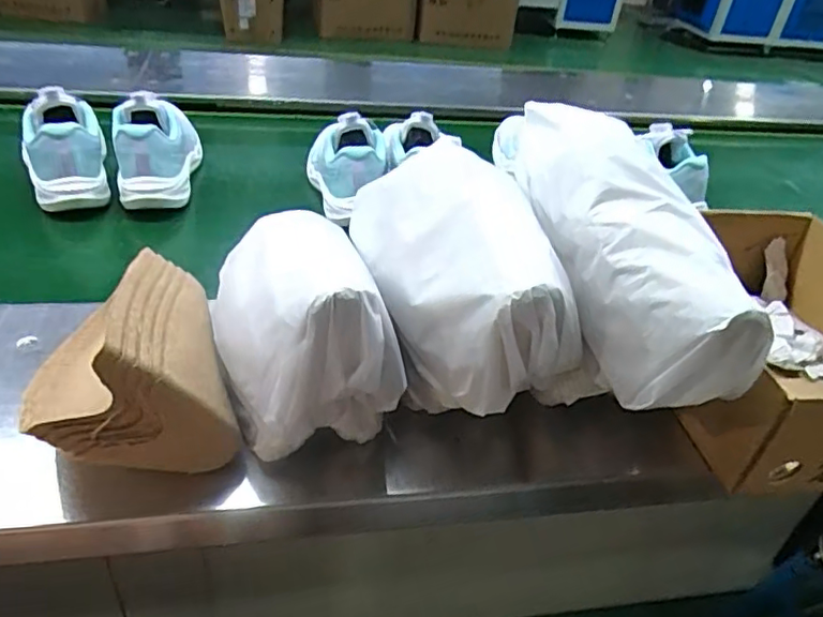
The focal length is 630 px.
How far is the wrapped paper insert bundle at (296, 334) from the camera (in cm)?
45.3
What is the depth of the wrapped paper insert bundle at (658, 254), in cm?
42.8
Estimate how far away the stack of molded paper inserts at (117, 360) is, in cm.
43.2
